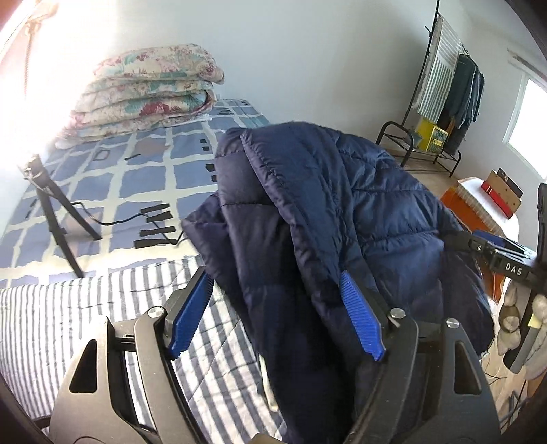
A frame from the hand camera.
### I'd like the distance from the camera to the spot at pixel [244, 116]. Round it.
31in

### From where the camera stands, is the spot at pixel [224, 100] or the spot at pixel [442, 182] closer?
The spot at pixel [224, 100]

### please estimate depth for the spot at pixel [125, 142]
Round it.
20in

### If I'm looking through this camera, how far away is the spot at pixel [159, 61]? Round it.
18in

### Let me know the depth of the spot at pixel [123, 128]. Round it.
21in

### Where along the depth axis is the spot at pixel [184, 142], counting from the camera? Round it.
22in

